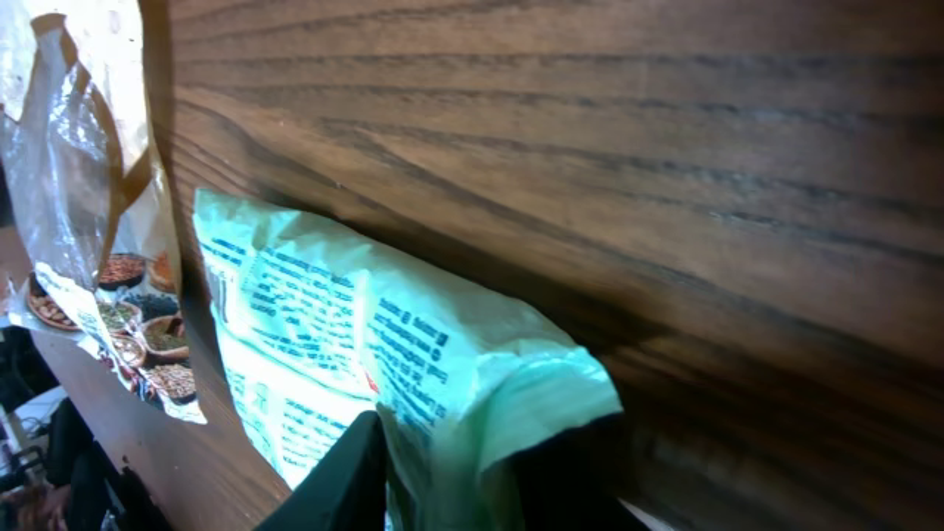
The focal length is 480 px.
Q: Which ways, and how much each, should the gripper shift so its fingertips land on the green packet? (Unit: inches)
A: left 0.9 in; up 0.7 in; forward 0.4 in
